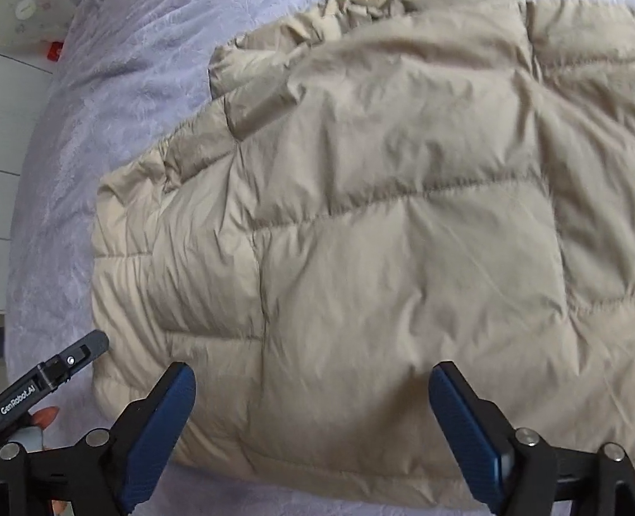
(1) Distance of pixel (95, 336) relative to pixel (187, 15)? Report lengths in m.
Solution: 0.474
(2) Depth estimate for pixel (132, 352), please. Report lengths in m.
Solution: 0.248
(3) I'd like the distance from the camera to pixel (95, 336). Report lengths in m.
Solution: 0.232
